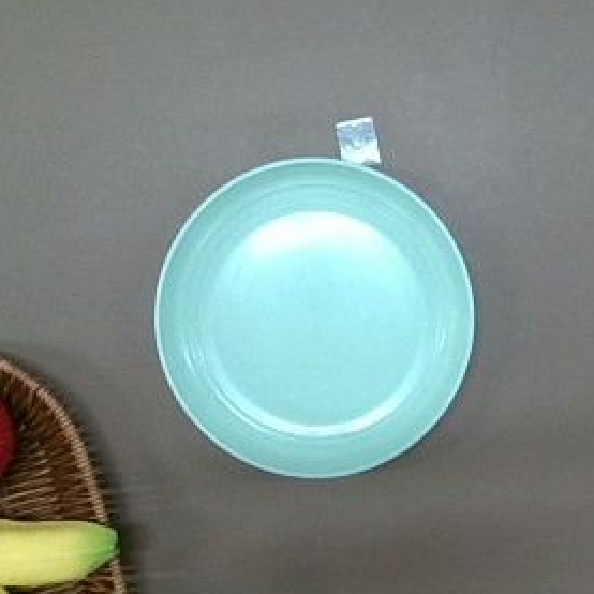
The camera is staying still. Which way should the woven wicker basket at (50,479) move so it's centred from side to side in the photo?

right

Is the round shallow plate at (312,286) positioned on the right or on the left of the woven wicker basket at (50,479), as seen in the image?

right

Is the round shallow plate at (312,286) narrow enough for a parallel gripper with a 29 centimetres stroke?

yes

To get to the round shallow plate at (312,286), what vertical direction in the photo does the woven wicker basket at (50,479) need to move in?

up

